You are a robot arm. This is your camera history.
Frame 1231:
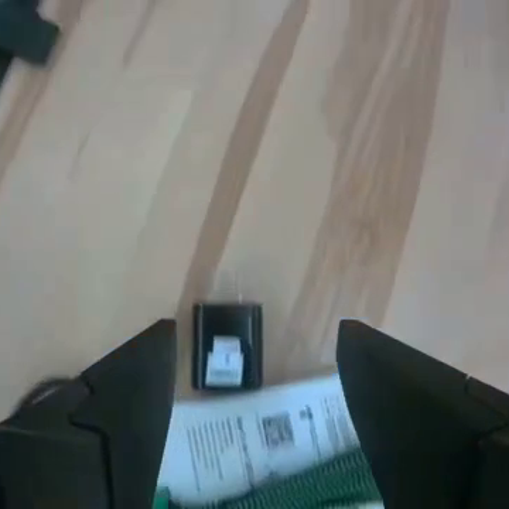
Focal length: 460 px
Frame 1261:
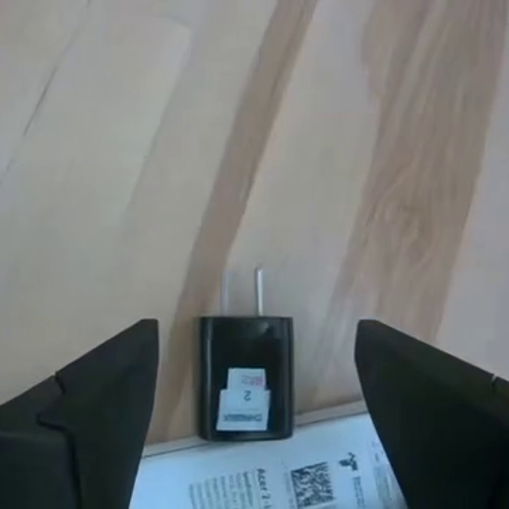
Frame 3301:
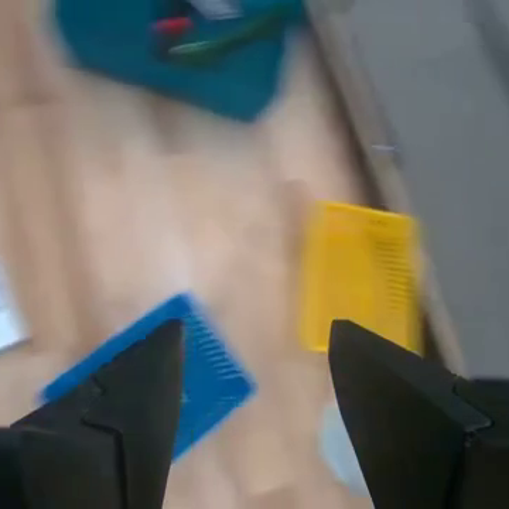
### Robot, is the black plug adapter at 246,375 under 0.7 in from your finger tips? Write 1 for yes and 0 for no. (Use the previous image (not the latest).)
0

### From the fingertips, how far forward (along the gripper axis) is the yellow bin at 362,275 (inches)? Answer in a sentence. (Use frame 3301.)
Only counting the approach direction, the yellow bin at 362,275 is forward of the fingertip plane by 15.2 in.

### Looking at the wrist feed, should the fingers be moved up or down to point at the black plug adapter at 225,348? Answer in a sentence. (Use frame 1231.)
For pointing at the black plug adapter at 225,348, the required shift in the wrist image is down.

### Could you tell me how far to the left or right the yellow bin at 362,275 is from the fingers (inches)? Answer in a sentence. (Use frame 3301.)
Centering the tool tip on the yellow bin at 362,275 calls for a sideways translation of 6.1 in to the right.

